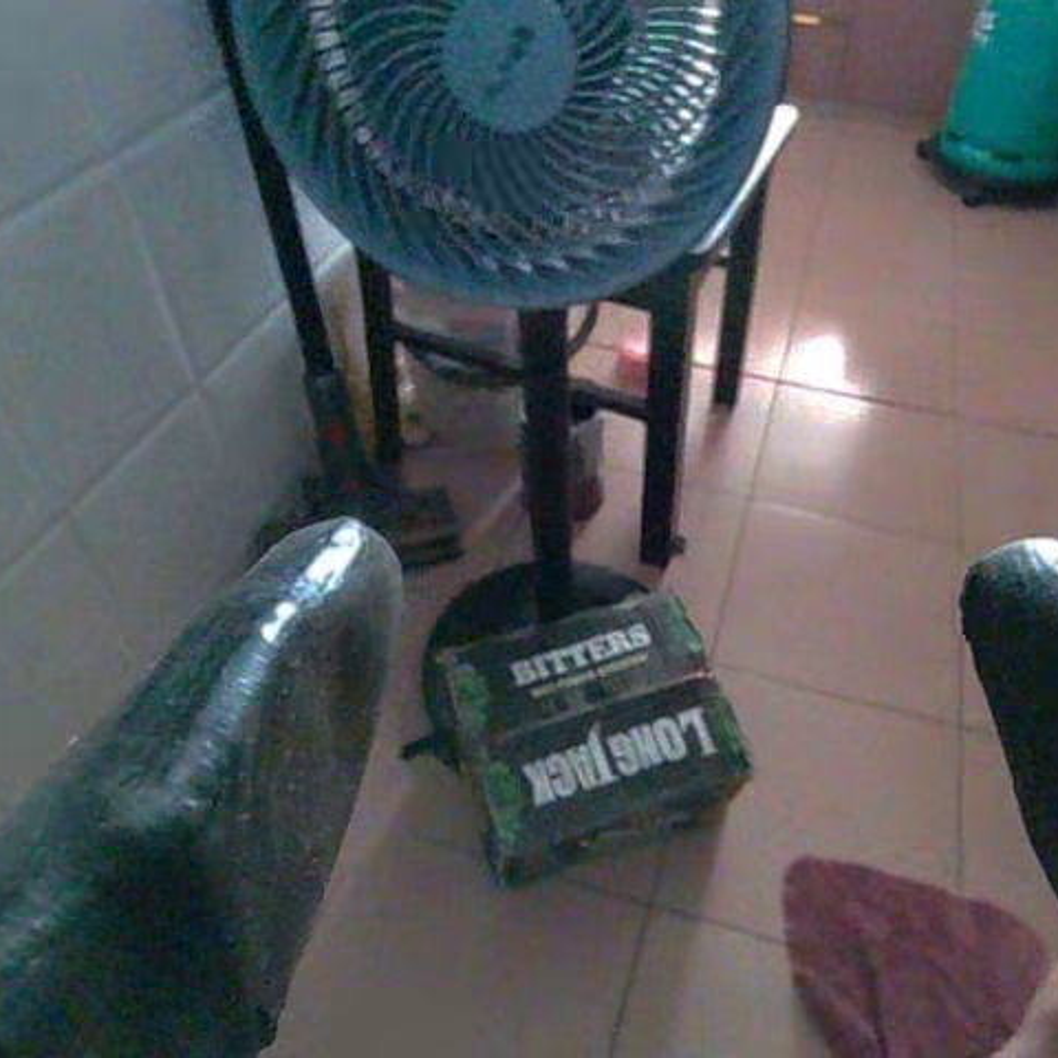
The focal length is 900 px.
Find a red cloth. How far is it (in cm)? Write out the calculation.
Pixel: (913, 957)
Endpoints: (785, 944), (1026, 1005)
Size in the image = sqrt((1026 - 785)**2 + (1005 - 944)**2) = 249 px
True size ~ 19.0 cm
Distance = focal length * true size / size in the image = 900 * 19.0 / 249 = 68.7 cm
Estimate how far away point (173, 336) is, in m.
0.77
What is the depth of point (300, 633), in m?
0.07
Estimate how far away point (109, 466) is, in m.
0.73
